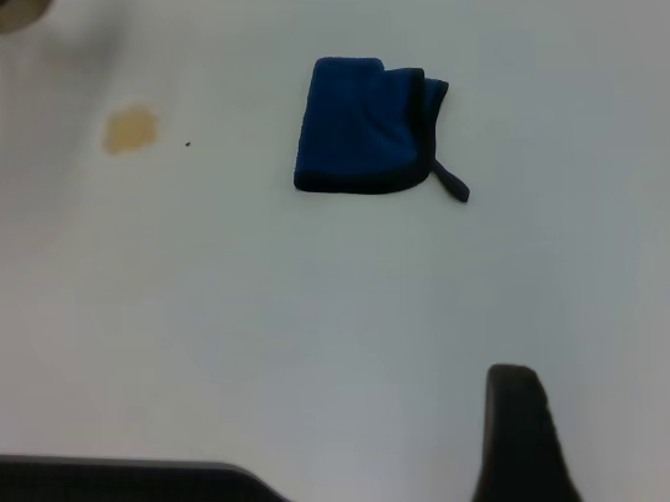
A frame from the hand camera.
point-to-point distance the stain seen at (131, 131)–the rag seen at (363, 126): 18.6cm.
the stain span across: 4.6cm.
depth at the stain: 59.9cm.
